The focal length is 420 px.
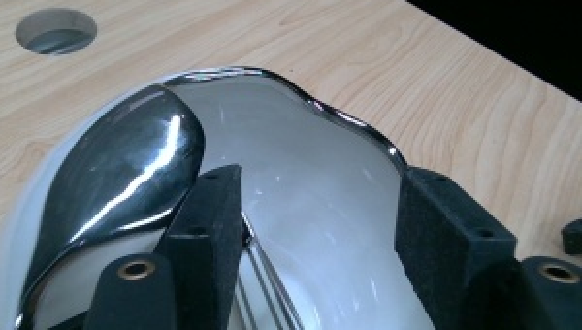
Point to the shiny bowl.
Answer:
(295,197)

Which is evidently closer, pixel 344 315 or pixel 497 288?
pixel 497 288

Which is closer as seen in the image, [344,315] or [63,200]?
[63,200]

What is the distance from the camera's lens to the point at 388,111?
0.948 ft

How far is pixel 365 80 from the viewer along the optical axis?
304 millimetres

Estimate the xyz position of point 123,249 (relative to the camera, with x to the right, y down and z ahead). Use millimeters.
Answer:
(-31, 16, 78)

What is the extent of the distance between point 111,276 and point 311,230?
105mm

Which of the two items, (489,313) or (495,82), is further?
(495,82)

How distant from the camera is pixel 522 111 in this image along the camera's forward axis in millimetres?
315

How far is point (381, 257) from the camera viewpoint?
0.493 ft

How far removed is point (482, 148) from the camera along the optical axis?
0.932 ft

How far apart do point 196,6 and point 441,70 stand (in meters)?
0.192

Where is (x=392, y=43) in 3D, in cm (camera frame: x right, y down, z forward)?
(8.0, -9.5, 33.7)

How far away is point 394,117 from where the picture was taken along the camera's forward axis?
0.287 m

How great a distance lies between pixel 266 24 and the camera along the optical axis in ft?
1.057

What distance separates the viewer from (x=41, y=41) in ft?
0.904

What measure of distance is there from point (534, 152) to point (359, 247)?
0.199m

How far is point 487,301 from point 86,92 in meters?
0.245
